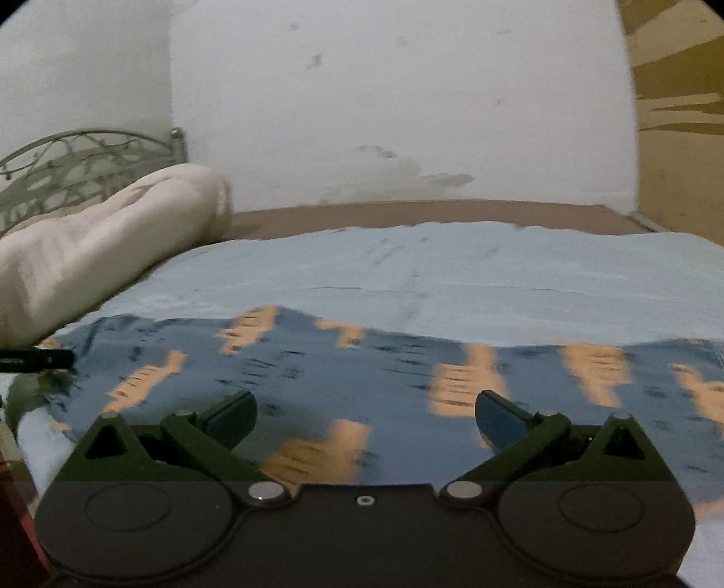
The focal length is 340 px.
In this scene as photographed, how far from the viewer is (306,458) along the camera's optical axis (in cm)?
15.0

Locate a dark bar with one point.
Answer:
(35, 357)

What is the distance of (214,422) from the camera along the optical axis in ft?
0.306

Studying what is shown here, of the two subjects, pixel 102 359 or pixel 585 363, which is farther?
pixel 102 359

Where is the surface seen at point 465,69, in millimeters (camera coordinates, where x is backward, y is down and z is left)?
(-1075, -974, -402)

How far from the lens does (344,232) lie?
2.114 feet

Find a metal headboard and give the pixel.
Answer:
(81, 167)

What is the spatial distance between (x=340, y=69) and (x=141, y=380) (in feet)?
4.927

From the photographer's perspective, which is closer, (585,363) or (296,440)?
(296,440)

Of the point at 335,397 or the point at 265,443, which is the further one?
the point at 335,397

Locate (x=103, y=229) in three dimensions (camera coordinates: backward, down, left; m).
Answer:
(-0.507, -0.157, 0.522)

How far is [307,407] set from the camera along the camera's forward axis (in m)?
0.187

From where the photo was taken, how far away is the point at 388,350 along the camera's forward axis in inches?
9.19

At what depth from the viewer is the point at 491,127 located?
1154mm

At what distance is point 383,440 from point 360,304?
201 mm

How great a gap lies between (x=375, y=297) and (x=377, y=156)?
1193 mm

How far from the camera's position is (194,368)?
23.2cm

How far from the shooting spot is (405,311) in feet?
1.049

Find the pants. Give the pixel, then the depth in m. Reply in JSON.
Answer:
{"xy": [385, 385], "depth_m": 0.202}

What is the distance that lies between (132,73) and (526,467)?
7.099 ft
